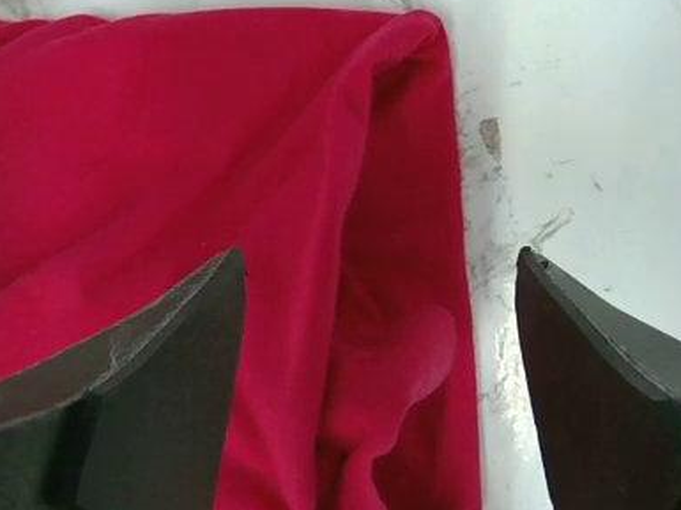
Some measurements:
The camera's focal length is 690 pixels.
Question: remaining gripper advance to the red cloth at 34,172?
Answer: Approximately 6.9 cm.

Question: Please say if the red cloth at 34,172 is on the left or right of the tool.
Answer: Easy: left.

